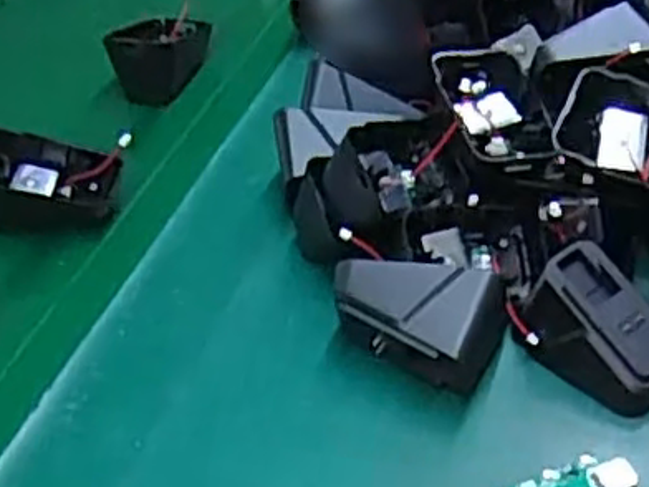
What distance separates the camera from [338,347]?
0.43 metres

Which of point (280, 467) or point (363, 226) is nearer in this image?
point (280, 467)

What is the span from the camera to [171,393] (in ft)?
1.38

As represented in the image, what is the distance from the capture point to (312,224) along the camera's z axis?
451 mm

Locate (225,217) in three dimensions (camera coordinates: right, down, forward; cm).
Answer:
(-4.8, -1.3, 51.0)

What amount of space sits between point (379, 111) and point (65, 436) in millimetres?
203

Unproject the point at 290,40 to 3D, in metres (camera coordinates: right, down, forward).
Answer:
(-0.020, -0.125, 0.631)

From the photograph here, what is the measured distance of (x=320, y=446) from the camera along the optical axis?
39.1cm

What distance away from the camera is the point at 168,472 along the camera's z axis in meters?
0.39

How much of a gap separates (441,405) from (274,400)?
6.8cm

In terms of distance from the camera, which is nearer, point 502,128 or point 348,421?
point 348,421

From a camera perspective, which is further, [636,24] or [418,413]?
[636,24]

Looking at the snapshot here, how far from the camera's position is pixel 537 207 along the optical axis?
0.44 metres

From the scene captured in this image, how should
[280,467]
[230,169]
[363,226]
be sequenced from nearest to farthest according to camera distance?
[280,467]
[363,226]
[230,169]

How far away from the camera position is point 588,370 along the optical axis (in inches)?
15.43

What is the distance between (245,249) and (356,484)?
150mm

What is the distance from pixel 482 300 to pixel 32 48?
462 mm

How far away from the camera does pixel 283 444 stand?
395mm

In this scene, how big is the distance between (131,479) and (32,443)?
46mm

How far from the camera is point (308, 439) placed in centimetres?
39.5

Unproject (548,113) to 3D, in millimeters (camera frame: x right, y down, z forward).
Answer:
(105, -61, 466)

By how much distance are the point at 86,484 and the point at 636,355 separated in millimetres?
212

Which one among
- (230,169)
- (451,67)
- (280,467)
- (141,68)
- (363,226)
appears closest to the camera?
(280,467)
